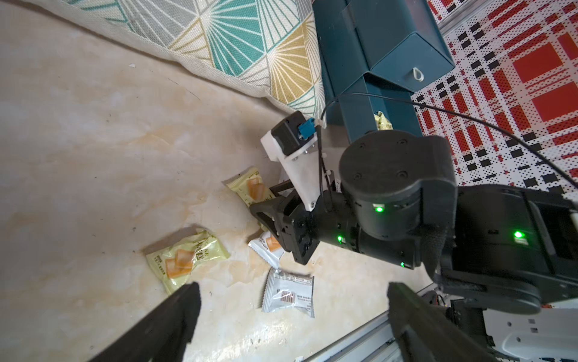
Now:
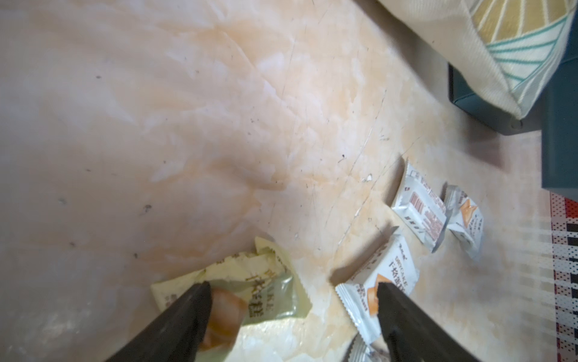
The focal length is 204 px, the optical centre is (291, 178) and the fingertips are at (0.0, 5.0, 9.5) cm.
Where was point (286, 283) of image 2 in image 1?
[213, 243]
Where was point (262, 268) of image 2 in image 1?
[200, 238]
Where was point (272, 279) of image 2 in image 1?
[206, 242]
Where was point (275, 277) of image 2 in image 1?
[207, 241]
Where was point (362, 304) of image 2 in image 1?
[264, 246]
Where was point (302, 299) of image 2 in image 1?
[225, 249]
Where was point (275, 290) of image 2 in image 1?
[207, 246]
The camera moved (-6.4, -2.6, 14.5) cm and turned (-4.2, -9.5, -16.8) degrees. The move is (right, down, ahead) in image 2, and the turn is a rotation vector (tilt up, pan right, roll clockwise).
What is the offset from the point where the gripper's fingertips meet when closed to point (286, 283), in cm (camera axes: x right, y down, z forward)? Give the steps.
Match in image 1: (213, 243)
Lens distortion: small
Corrected for the turn = (213, 243) rotated by (4.2, 9.5, 16.8) degrees = (238, 205)
Parallax in y = 205 - 283 = -78 px
Pixels from centre = 205 - 178 = 27 px
Depth = (focal length · move down - pixels from centre · move ahead) / parallax = (204 · (-2.6) - 27 · 14.5) / (-78) = (-530.4 - 391.5) / (-78) = -921.9 / (-78) = 11.8 cm
Right of the camera ≈ -0.3 cm
Down from the camera ≈ 5.7 cm
Offset = (right, down, depth) - fingertips = (-0.3, 5.7, 11.8) - (0.0, 5.0, 9.5) = (-0.3, 0.7, 2.3) cm
If I closed now, would that point be between the fingertips? no
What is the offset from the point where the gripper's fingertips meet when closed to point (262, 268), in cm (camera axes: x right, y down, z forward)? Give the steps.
Match in image 1: (200, 238)
Lens distortion: small
Corrected for the turn = (200, 238) rotated by (4.2, 9.5, 16.8) degrees = (229, 197)
Parallax in y = 197 - 268 = -71 px
Pixels from centre = 197 - 178 = 19 px
Depth = (focal length · move down - pixels from centre · move ahead) / parallax = (204 · (-2.6) - 19 · 14.5) / (-71) = (-530.4 - 275.5) / (-71) = -805.9 / (-71) = 11.4 cm
Right of the camera ≈ -1.7 cm
Down from the camera ≈ 4.7 cm
Offset = (right, down, depth) - fingertips = (-1.7, 4.7, 11.4) - (0.0, 5.0, 9.5) = (-1.7, -0.3, 1.9) cm
If I closed now, would that point be between the fingertips? no
